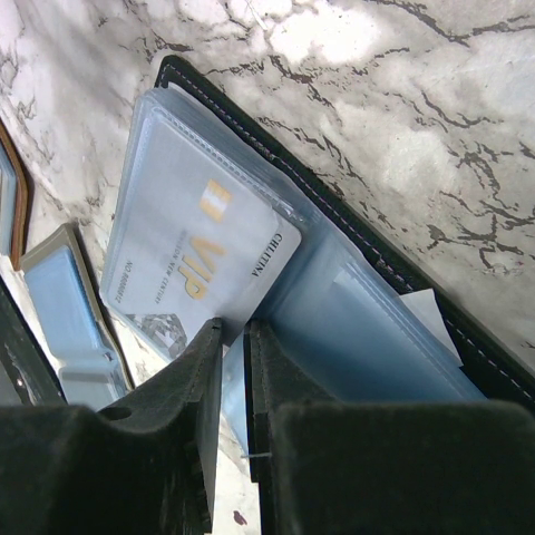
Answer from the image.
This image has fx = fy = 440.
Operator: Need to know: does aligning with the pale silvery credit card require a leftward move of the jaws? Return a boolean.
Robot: True
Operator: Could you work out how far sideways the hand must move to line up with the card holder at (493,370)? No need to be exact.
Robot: Right by 0.06 m.
